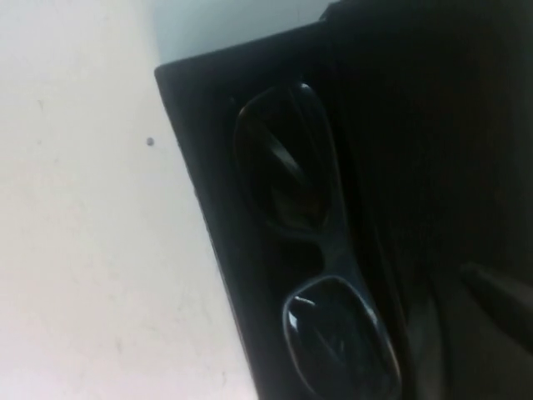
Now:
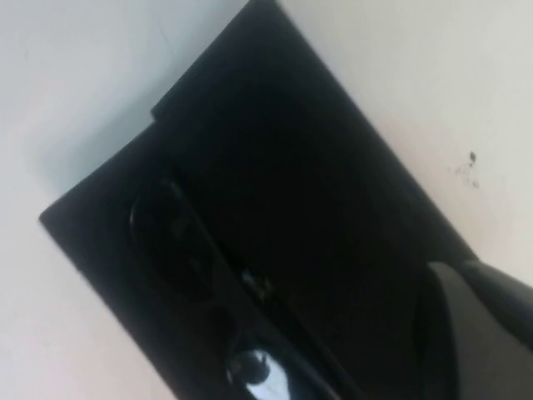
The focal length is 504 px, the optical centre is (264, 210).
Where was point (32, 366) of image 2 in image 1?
[50, 230]
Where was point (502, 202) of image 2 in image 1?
out of view
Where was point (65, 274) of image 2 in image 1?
[126, 145]
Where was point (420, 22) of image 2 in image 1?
out of view
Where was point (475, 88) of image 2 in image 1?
out of view
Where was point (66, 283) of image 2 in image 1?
[123, 155]
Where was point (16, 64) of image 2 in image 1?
out of view
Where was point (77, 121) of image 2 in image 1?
out of view
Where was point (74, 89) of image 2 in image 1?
out of view
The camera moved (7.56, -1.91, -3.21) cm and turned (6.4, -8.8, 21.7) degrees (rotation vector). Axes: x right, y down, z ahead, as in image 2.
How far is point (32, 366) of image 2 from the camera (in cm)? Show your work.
In image 1: (50, 230)
Lens distortion: small
With the camera's turn undone = (50, 230) rotated by (-6.4, 8.8, -21.7) degrees = (164, 345)
Shift in x = 164 - 32 = 132 px
Pixels from centre = 164 - 264 = -100 px
Depth = (focal length * move right - pixels from centre * move ahead) / shift = (504 * 7.56 - (-100) * (-3.21)) / 132 = (3810.24 - 321) / 132 = 3489.24 / 132 = 26.4 cm
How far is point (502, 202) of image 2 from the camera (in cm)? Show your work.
In image 1: out of view, so can't triangulate
Depth ~ 23.9 cm
